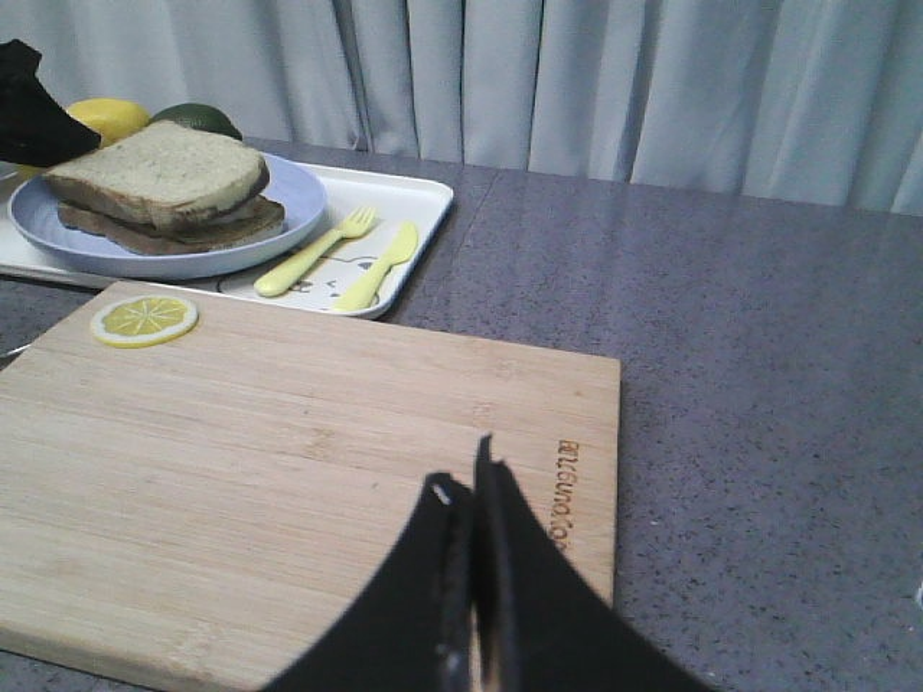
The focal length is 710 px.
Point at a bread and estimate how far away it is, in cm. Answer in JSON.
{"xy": [170, 176], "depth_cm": 51.5}
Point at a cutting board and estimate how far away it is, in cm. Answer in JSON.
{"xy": [209, 486], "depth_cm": 31.7}
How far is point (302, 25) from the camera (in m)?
0.735
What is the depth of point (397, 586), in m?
0.079
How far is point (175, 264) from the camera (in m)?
0.474
